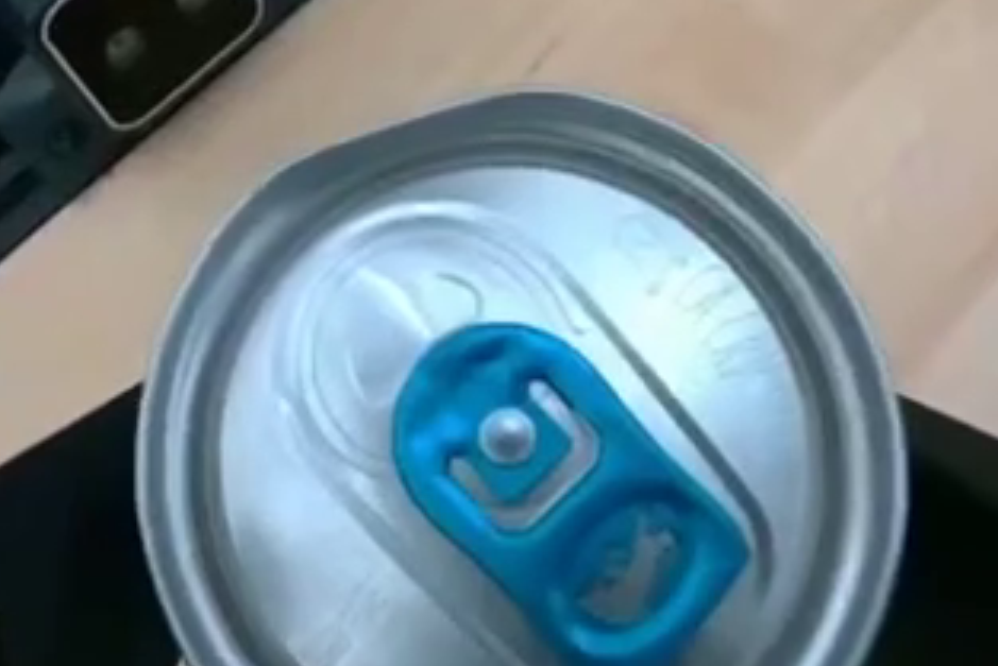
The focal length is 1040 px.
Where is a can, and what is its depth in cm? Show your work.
Position in the image: (524, 431)
Endpoints: (141, 436), (900, 436)
Apparent size = 900 − 141 = 759 px
Physical size ≈ 5.3 cm
Depth = focal length × physical size ÷ apparent size = 1040 × 5.3 ÷ 759 = 7.3 cm
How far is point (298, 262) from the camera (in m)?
0.08
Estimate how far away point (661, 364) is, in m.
0.07
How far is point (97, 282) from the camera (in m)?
0.22
